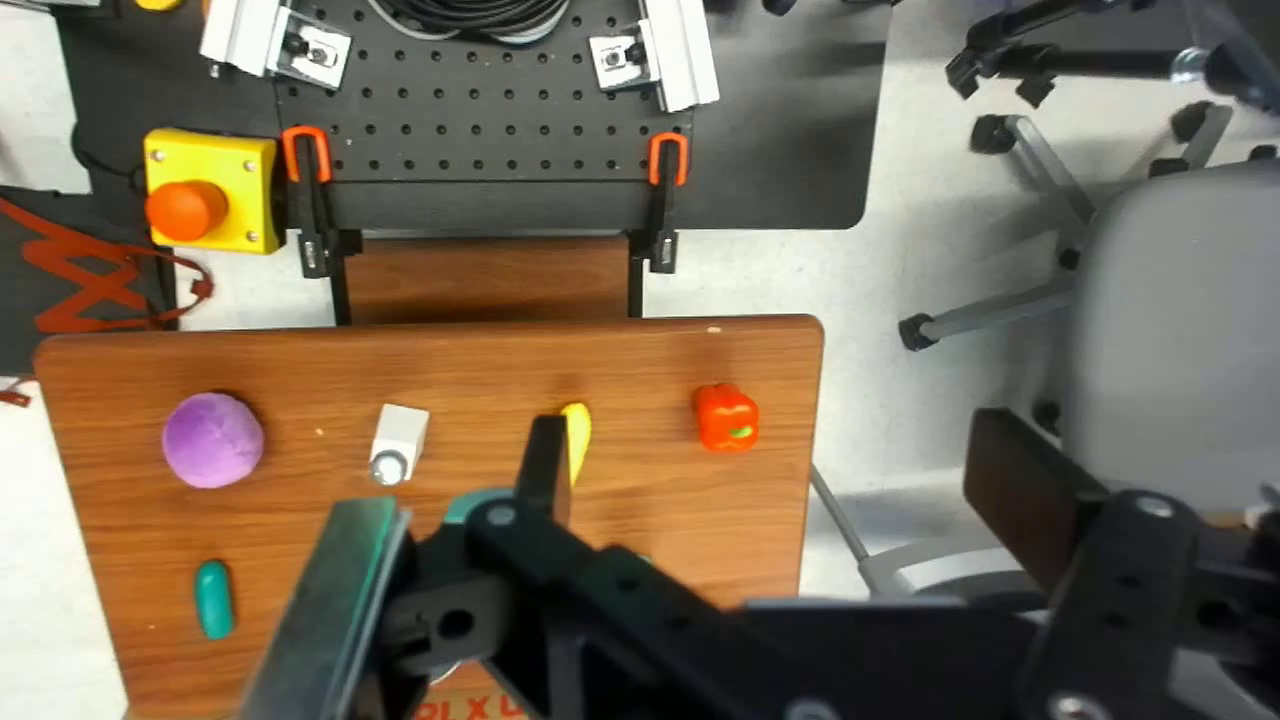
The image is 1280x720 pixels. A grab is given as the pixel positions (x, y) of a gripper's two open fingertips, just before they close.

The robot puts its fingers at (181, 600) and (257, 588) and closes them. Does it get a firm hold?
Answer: Yes

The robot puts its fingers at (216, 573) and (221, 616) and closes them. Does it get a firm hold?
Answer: No

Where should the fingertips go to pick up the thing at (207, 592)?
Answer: [[191, 597], [246, 592]]

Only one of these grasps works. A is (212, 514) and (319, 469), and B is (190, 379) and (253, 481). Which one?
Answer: B

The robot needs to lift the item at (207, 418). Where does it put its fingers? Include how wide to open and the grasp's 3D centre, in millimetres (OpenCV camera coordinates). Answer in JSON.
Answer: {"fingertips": [[168, 392], [267, 475]], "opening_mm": 88, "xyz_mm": [-303, 52, 528]}

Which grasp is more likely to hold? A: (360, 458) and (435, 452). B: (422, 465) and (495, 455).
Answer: A

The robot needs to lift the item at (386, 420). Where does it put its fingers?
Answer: [[360, 461], [435, 436]]

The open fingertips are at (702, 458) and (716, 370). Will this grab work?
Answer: Yes

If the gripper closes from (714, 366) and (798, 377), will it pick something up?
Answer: No

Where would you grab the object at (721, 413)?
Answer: [[679, 422], [767, 408]]

